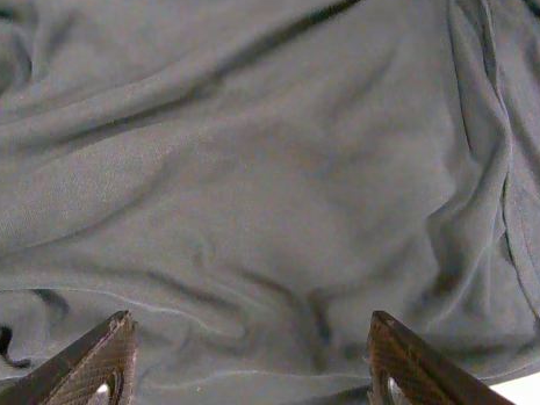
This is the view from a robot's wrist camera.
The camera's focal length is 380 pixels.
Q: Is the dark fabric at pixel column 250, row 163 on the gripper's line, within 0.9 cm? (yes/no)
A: No.
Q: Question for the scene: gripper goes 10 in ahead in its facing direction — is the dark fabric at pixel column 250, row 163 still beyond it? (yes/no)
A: No.
